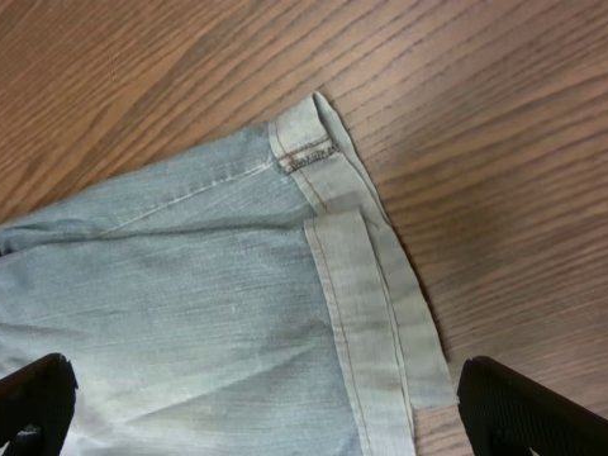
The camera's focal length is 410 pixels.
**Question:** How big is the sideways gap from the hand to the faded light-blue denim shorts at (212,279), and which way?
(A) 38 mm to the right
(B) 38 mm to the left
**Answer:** B

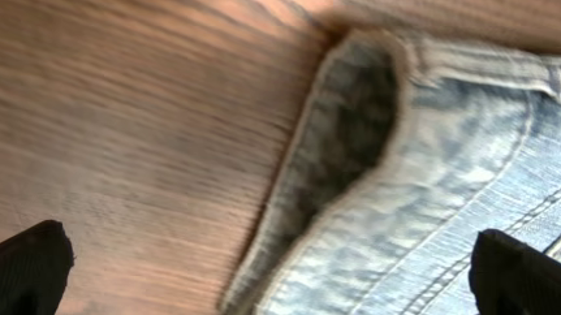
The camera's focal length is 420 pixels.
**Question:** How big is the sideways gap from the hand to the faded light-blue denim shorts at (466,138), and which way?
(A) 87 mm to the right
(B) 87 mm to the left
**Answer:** A

